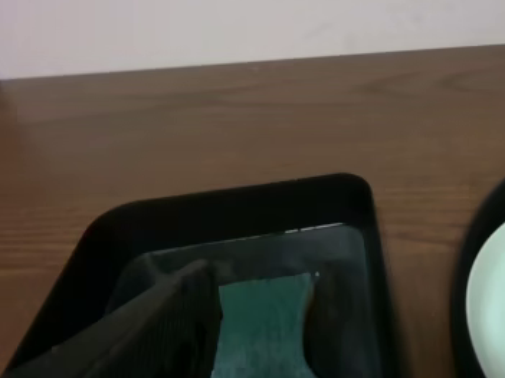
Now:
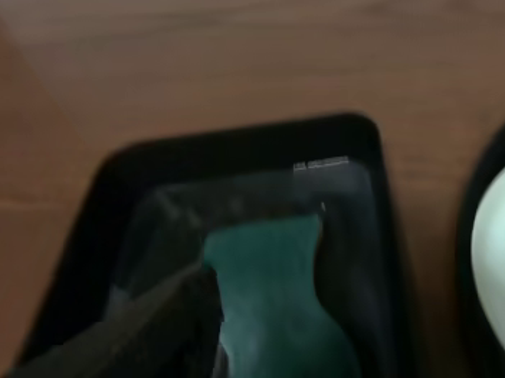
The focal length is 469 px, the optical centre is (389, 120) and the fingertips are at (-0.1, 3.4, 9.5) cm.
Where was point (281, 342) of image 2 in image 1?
out of view
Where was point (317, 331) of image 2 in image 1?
out of view
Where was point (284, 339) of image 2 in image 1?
out of view
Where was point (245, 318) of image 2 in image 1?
[226, 377]
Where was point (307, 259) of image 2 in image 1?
[296, 318]
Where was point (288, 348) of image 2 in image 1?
out of view
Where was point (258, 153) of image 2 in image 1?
[250, 216]
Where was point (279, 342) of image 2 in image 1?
out of view
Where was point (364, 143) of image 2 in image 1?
[357, 205]
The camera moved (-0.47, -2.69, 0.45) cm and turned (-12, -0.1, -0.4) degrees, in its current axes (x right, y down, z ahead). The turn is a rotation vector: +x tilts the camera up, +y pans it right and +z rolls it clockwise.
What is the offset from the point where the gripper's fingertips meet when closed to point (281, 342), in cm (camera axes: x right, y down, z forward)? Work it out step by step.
In image 1: out of view, so can't triangulate
Depth ≈ 22.9 cm
Right of the camera ≈ -5.3 cm
Down from the camera ≈ 11.0 cm
From the fingertips = (right, down, depth) − fingertips = (-5.3, 11.0, 22.9) − (-0.1, 3.4, 9.5) = (-5.2, 7.6, 13.4) cm
Is that point where the fingertips would close? no
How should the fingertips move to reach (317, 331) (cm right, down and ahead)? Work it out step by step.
In image 1: out of view, so can't triangulate
Depth ≈ 23.3 cm
Right of the camera = (x − centre x) × depth / focal length = (317 − 389) × 23.3 / 469 = -3.6 cm
Down from the camera = (y − centre y) × depth / focal length = (331 − 120) × 23.3 / 469 = 10.5 cm
From the fingertips = (right, down, depth) − fingertips = (-3.6, 10.5, 23.3) − (-0.1, 3.4, 9.5) = (-3.5, 7.1, 13.8) cm
Is that point where the fingertips would close? no
